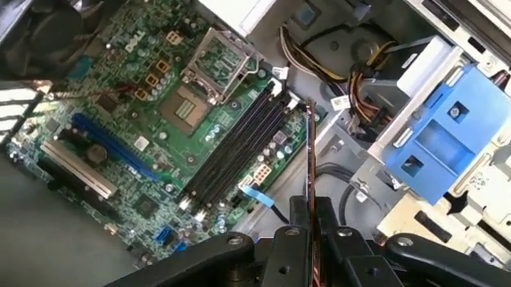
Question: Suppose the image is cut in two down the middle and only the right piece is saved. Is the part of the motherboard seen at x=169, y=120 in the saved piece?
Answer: No

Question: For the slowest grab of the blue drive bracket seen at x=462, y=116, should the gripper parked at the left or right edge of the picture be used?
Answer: Left

